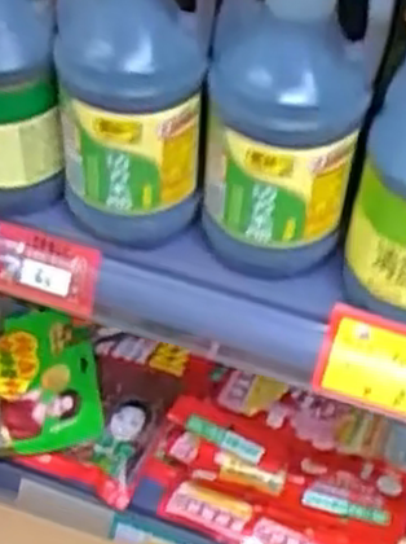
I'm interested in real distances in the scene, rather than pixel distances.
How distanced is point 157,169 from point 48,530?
30.1cm

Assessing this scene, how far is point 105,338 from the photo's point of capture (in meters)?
0.931

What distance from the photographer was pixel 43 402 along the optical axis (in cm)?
90.3

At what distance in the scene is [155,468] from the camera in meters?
0.894

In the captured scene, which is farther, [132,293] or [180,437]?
[180,437]

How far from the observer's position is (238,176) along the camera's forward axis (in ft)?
1.807

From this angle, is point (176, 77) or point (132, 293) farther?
point (132, 293)

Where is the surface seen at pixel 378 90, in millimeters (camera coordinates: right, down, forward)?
(90, -93, 524)

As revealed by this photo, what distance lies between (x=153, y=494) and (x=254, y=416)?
0.117 m

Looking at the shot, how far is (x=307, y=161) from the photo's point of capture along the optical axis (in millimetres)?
530

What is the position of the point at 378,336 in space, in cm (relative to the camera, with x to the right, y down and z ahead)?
(10.2, 3.8, 57.9)

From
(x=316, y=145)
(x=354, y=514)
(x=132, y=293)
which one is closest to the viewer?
(x=316, y=145)

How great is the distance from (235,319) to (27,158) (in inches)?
6.42

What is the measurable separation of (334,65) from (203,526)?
488 millimetres

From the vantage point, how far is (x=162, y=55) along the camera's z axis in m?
0.539

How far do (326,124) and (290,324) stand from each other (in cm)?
13.6

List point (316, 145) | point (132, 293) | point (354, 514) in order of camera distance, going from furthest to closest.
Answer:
1. point (354, 514)
2. point (132, 293)
3. point (316, 145)

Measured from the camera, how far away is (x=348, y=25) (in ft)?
1.671

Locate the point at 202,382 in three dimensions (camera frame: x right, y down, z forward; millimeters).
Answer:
(-1, 104, 911)

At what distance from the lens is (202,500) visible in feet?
2.844

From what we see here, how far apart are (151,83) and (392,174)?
13.7 centimetres

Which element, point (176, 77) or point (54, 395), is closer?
point (176, 77)

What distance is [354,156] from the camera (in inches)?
21.71
